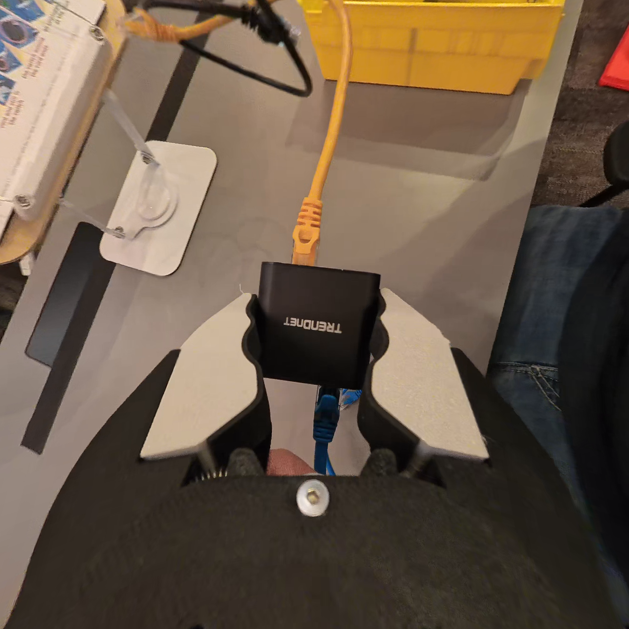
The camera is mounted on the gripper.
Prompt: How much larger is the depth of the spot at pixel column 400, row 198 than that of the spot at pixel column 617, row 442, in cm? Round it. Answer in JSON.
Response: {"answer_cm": 12}

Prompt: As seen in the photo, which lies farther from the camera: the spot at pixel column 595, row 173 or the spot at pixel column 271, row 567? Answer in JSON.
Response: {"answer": "spot at pixel column 595, row 173"}

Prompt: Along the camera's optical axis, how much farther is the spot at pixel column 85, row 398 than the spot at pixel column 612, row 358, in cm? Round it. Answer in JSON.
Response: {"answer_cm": 16}

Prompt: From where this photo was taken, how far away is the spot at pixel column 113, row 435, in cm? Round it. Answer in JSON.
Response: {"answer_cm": 6}

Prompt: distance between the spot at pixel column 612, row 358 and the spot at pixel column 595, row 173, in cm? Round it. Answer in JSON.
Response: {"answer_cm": 113}

